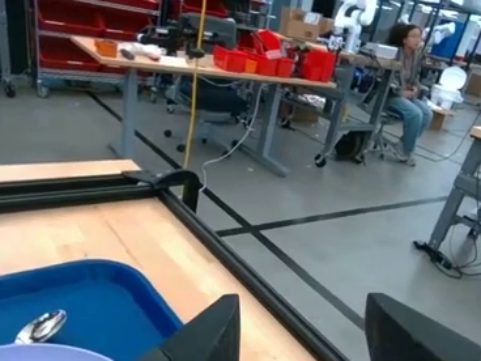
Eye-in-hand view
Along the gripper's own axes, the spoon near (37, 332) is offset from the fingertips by 9.4 in left, 7.3 in down and 10.6 in forward.
